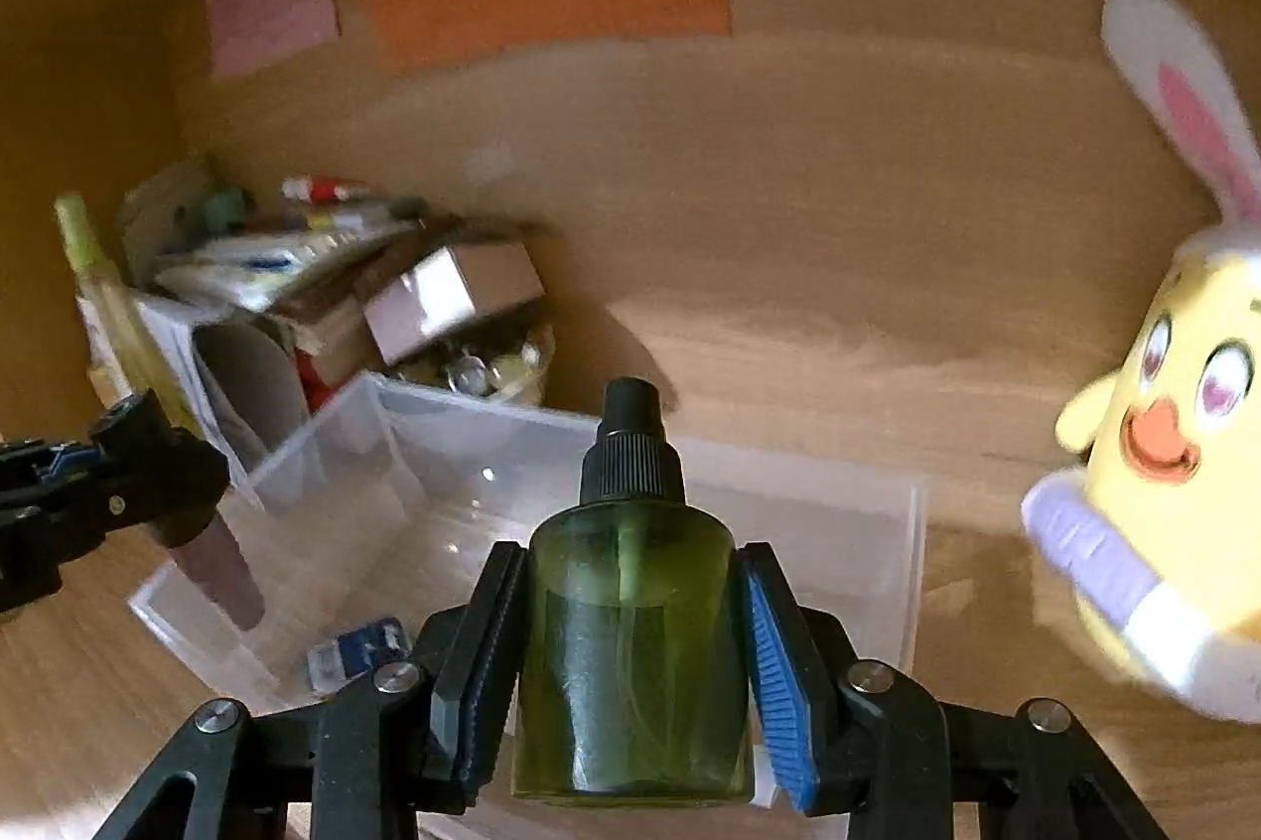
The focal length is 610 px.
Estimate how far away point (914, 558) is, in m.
0.169
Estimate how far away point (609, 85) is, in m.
0.267
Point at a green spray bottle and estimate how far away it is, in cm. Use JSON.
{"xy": [634, 671], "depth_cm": 8.8}
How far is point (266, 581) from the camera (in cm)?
22.9
